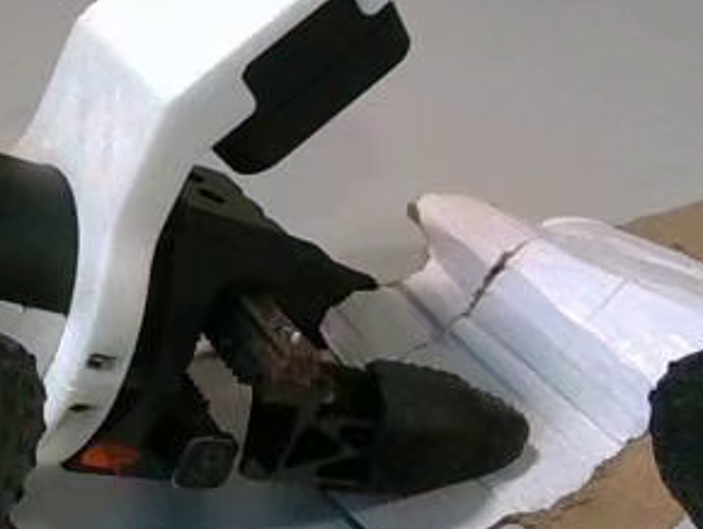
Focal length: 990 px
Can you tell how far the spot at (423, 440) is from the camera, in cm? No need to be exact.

21 centimeters

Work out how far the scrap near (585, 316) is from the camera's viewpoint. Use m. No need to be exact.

0.25 meters

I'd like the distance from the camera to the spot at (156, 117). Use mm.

155 millimeters

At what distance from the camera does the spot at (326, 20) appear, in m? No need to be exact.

0.16 meters

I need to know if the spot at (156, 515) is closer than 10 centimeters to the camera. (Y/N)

N

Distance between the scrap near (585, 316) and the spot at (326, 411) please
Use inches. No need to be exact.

3 inches

